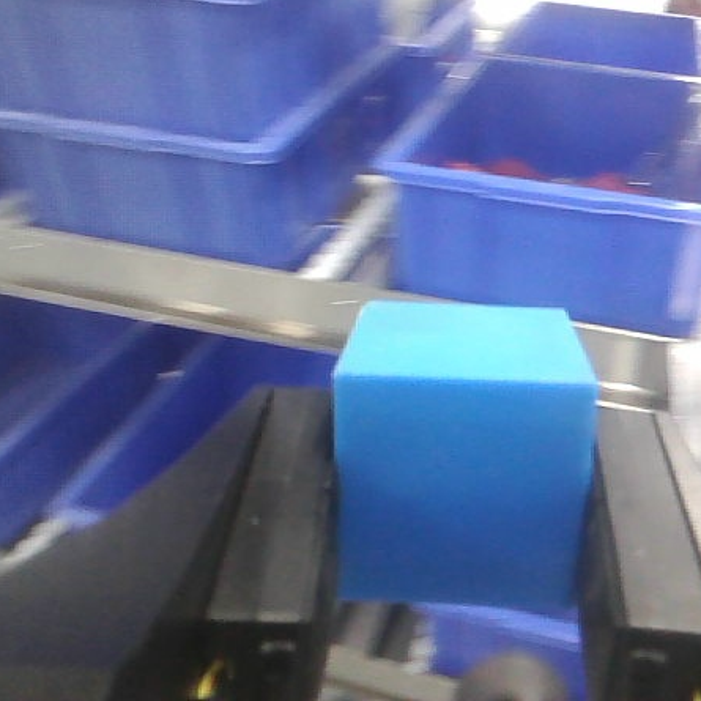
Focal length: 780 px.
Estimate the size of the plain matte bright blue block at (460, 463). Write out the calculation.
Real span ≈ 4.4 cm
Opposite edges: (454, 601), (469, 305)
Span in pixels = √((469 - 454)² + (601 - 305)²) = 296 px
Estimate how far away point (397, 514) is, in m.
0.11
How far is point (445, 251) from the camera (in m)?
0.82
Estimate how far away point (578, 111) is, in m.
1.16
